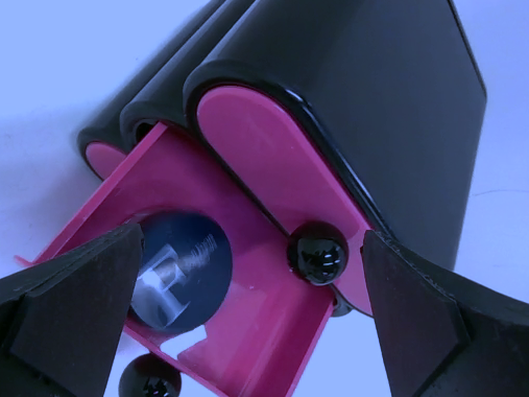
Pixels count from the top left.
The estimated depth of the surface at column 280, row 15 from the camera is 17 centimeters.
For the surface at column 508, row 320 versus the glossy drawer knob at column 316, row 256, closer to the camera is the surface at column 508, row 320.
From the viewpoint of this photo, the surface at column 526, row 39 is 46 centimeters away.
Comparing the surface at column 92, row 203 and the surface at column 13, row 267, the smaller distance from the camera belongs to the surface at column 92, row 203.
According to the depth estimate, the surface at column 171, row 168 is 21 centimeters from the camera.
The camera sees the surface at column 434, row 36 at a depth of 25 centimeters.
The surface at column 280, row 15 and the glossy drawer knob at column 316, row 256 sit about 11 centimeters from each other.
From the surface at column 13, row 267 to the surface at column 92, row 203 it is 10 centimeters.
